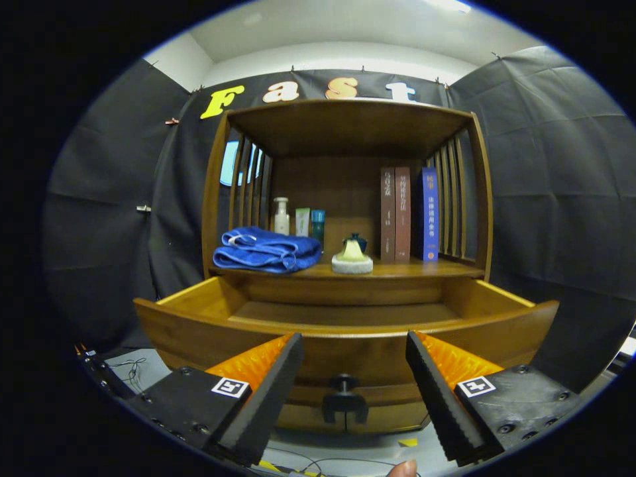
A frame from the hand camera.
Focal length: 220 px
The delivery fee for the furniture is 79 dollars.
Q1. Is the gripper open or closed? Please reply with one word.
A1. Open

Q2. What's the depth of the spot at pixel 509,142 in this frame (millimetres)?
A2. Roughly 594 millimetres

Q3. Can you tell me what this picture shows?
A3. A gripper faces a wooden cabinet with an open, empty drawer and a shelf holding a blue towel, some books and a few bottles.

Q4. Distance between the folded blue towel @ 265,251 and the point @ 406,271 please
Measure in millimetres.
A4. Roughly 254 millimetres

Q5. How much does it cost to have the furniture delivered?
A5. The delivery fee is 79 dollars.

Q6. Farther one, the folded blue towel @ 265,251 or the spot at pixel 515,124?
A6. The spot at pixel 515,124

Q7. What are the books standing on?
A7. A wooden shelf

